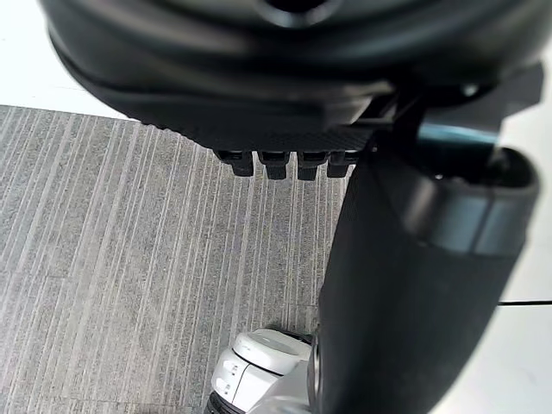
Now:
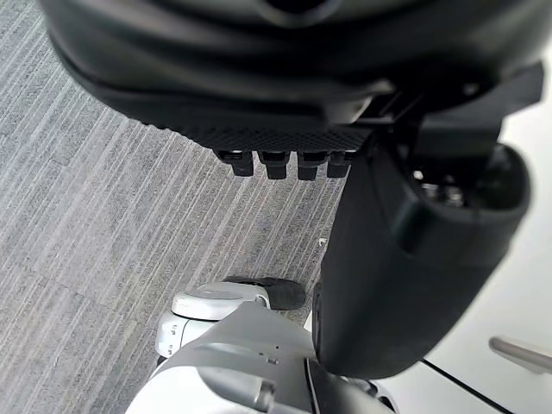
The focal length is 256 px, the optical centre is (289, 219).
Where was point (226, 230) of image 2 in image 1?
[245, 278]
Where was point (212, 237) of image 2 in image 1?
[235, 290]
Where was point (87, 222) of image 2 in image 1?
[105, 324]
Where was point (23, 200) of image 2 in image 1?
[30, 328]
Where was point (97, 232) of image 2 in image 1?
[118, 331]
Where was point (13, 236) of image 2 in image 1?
[30, 370]
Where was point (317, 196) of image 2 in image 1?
[314, 215]
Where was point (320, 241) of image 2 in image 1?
hidden
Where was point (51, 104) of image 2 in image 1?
[31, 223]
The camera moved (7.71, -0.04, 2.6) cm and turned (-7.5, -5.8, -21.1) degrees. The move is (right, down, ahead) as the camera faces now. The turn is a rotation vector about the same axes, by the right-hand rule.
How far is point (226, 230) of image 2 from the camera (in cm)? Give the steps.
Same point in image 1: (245, 278)
Lens distortion: small
Without the rotation = (245, 278) rotated by (7.5, 5.8, 21.1) degrees = (260, 229)
Parallax in x = 260 − 226 = 34 px
Pixels from centre = 260 − 289 = -29 px
Depth = (focal length × move right − pixels from centre × move ahead) / parallax = (256 × 7.71 − (-29) × 2.6) / 34 = (1973.76 − (-75.4)) / 34 = 2049.16 / 34 = 60.3 cm
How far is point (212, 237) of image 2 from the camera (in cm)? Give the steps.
Same point in image 1: (235, 290)
Lens distortion: small
Without the rotation = (235, 290) rotated by (7.5, 5.8, 21.1) degrees = (247, 236)
Parallax in x = 247 − 212 = 35 px
Pixels from centre = 247 − 289 = -42 px
Depth = (focal length × move right − pixels from centre × move ahead) / parallax = (256 × 7.71 − (-42) × 2.6) / 35 = (1973.76 − (-109.2)) / 35 = 2082.96 / 35 = 59.5 cm
